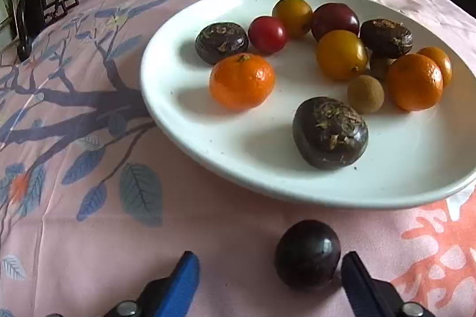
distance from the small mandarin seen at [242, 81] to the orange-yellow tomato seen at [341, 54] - 0.07 m.
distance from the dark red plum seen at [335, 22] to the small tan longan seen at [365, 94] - 0.07 m.
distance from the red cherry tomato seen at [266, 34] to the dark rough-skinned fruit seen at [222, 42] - 0.03 m.
